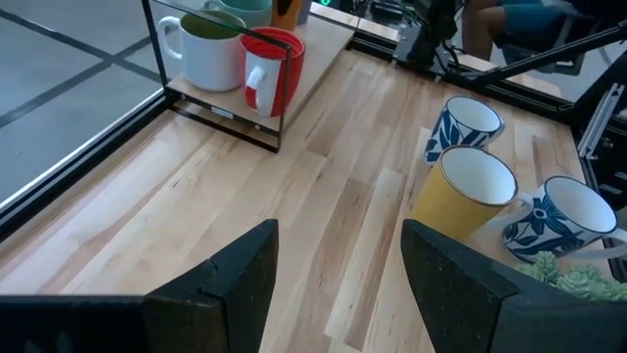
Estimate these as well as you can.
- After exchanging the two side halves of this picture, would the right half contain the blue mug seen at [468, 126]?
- no
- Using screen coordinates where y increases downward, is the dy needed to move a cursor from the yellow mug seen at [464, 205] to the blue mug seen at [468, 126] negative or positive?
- negative
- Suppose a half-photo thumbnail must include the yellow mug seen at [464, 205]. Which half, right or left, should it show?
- right
